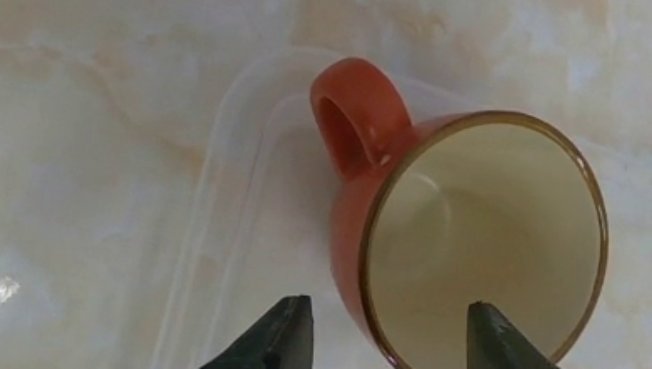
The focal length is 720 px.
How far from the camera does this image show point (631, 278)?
24.4cm

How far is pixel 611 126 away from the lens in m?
0.233

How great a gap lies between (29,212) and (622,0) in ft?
0.612

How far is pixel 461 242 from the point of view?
0.667 ft

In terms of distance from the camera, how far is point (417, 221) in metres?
0.206

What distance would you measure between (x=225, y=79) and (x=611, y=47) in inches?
4.94

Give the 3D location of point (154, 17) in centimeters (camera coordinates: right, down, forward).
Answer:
(-4.1, -4.1, 18.3)

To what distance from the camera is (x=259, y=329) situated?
0.123 metres

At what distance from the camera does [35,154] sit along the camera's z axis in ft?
0.582

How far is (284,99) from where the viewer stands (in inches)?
7.70

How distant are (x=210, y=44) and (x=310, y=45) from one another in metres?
0.027

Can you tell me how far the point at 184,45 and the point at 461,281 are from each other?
0.097 meters

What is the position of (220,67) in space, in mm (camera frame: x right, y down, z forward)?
(-26, -30, 189)

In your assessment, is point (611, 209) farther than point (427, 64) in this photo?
Yes

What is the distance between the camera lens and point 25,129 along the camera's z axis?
0.176 metres

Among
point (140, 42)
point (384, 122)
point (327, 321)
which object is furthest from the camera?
point (327, 321)

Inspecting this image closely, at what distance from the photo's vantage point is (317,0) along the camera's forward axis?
0.196 metres

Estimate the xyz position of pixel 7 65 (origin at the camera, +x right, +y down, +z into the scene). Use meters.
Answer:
(-0.073, -0.027, 0.173)

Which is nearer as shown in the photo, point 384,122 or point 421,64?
point 384,122

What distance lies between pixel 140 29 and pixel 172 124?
2.4cm

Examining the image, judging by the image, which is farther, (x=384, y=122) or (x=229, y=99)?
(x=229, y=99)

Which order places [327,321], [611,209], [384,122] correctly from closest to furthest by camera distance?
[384,122] < [327,321] < [611,209]

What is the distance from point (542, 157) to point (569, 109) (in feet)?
0.227
